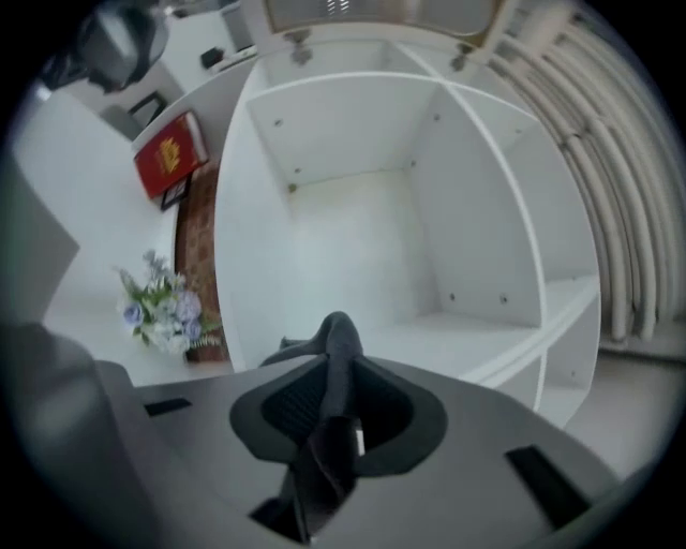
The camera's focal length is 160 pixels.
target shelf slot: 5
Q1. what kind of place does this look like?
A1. indoors, in a room with white furniture

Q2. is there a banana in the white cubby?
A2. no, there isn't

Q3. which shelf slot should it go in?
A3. slot 5

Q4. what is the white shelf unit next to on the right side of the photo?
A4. a pale ribbed radiator

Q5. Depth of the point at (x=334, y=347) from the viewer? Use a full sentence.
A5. The camera sees the point at (x=334, y=347) at a depth of 11.6 cm.

